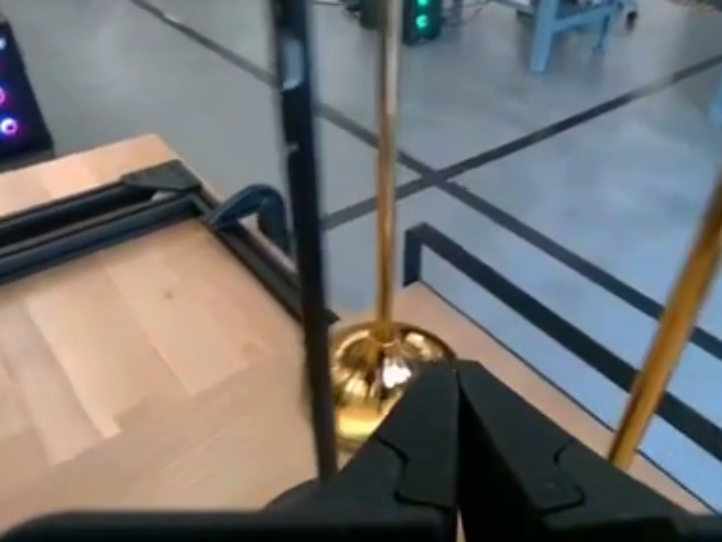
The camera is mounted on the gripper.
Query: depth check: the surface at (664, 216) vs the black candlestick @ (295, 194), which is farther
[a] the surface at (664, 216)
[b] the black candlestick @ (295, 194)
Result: a
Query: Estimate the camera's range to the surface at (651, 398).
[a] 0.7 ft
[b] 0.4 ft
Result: b
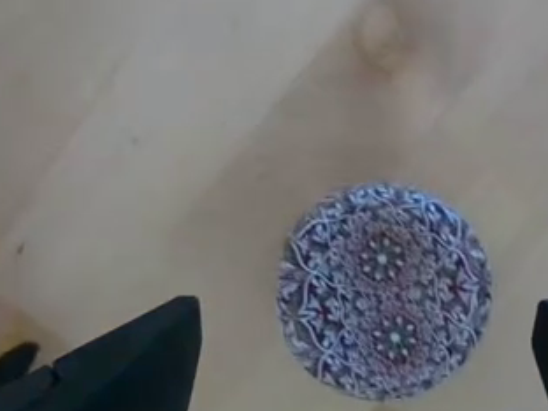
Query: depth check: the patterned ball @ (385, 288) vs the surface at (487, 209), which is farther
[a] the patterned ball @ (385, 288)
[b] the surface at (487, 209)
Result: b
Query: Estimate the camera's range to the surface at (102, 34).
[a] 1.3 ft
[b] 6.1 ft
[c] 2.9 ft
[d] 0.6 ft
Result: d
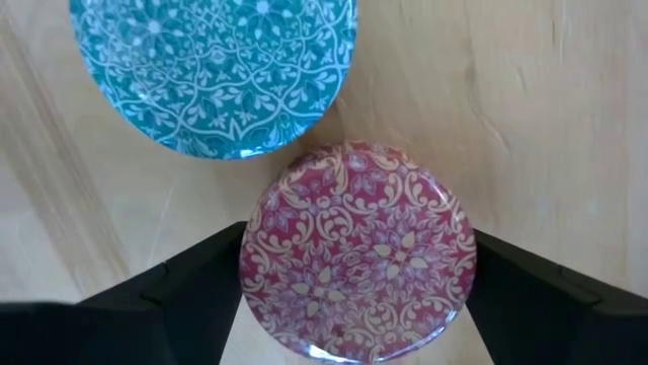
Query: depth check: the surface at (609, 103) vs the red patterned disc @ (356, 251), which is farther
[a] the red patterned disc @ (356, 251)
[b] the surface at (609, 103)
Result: b
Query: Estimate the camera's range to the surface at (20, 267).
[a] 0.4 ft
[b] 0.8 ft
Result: a
